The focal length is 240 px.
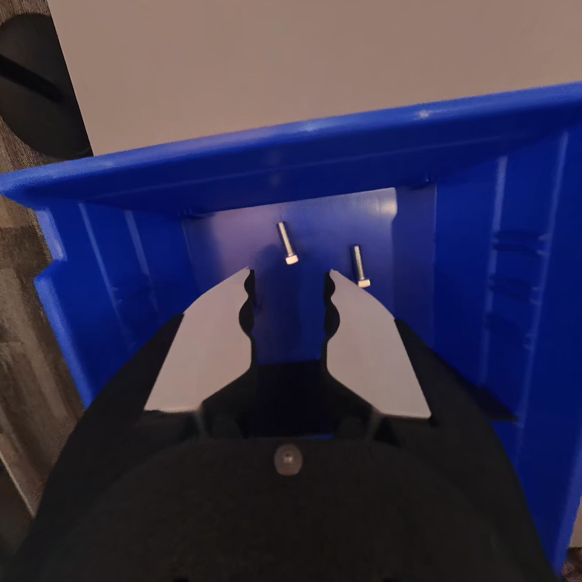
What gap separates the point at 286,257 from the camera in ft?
0.571

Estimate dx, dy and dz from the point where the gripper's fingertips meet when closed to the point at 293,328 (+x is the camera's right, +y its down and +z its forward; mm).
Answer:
(3, 41, 59)

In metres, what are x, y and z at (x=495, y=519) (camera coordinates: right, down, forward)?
(0.038, 0.042, 0.045)

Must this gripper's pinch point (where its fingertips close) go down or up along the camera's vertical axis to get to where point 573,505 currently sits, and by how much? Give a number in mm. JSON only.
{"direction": "down", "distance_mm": 110}

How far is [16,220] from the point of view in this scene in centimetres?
94.9

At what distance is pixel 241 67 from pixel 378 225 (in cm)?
13.8

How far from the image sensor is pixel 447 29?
0.148 meters

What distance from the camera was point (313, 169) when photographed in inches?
4.33

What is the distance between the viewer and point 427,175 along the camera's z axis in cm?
14.7

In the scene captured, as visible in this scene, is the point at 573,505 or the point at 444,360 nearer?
the point at 573,505

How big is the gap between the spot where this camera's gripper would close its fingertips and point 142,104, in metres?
0.153

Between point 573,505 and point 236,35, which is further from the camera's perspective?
point 236,35

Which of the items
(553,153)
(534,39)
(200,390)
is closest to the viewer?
(200,390)

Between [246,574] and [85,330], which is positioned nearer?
[246,574]

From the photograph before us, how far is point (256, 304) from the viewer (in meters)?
0.198

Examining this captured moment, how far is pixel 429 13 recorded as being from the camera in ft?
0.481

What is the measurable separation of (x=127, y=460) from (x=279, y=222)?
0.157 m

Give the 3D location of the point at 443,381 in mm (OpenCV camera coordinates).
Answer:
(44, 26, 70)

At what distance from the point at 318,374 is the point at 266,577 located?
6.18 inches

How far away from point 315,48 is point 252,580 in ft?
0.749

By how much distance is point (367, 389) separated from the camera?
6.8cm

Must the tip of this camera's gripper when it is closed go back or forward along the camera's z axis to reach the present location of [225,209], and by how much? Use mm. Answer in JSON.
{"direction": "forward", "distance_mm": 30}

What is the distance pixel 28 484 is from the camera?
1.348m

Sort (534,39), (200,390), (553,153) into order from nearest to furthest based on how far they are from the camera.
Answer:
(200,390) → (553,153) → (534,39)

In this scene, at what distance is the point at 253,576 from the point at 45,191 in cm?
12.5

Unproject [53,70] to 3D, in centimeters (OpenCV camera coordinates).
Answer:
(-72.2, -67.2, 74.3)

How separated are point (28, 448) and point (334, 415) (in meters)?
1.990
